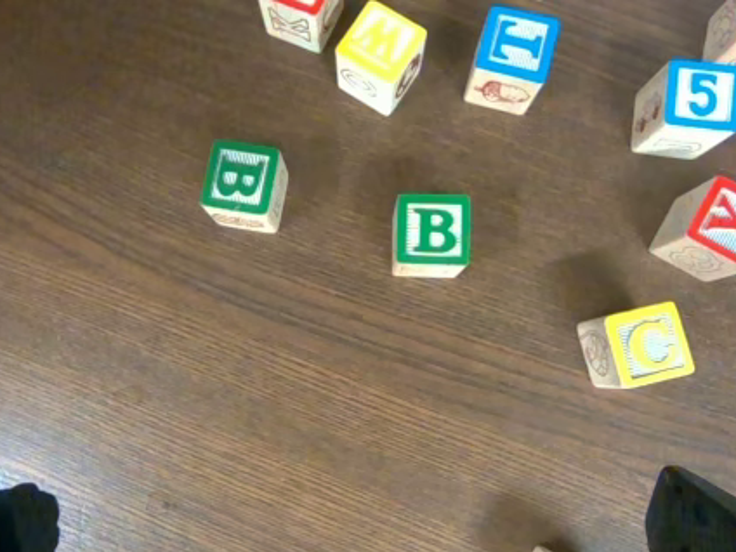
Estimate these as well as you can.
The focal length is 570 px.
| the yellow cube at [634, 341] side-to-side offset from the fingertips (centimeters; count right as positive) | +12.0 |
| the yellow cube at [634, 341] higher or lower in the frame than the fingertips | higher |
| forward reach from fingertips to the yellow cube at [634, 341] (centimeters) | 12.6 |
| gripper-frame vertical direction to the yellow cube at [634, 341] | down |
